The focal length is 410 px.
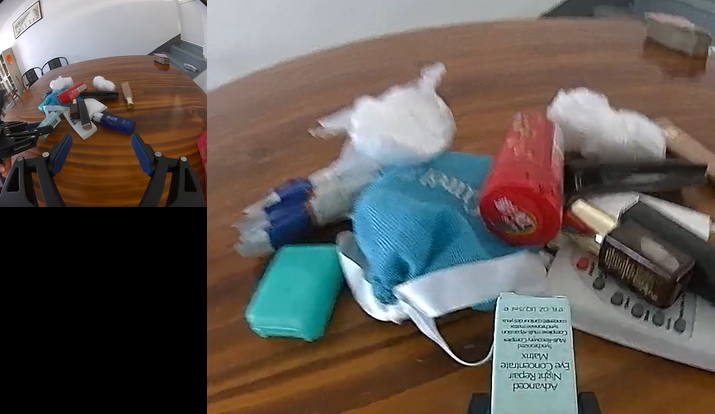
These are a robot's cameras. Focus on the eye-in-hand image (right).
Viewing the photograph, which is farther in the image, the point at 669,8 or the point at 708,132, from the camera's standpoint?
the point at 669,8

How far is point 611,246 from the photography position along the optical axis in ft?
0.506

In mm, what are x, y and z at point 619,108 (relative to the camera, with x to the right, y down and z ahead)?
(140, -96, 346)

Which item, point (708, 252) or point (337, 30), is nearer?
point (708, 252)

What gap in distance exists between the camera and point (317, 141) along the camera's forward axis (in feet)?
1.082

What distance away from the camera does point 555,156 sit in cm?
18.7

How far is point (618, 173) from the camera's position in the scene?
0.693 ft

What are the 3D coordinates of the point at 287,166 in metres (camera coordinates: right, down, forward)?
(-0.138, -0.038, 0.304)

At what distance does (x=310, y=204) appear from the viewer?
0.697 feet

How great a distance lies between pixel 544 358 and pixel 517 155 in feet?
0.302

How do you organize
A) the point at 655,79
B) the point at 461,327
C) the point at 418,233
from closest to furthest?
the point at 418,233 → the point at 461,327 → the point at 655,79

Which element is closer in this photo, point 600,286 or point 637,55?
point 600,286

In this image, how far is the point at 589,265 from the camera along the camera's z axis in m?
0.170

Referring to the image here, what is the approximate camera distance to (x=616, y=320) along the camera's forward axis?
0.146 m

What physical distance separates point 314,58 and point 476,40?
9.66 inches

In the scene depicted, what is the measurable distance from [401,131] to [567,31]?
52.5 cm

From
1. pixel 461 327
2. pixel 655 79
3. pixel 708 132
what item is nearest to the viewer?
pixel 461 327

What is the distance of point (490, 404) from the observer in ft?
0.336

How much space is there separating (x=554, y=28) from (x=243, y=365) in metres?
0.638

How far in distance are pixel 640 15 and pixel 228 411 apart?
208.3 cm

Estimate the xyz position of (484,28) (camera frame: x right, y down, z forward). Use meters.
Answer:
(0.027, -0.296, 0.624)

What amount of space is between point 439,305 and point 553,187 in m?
0.067

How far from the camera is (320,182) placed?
0.218m
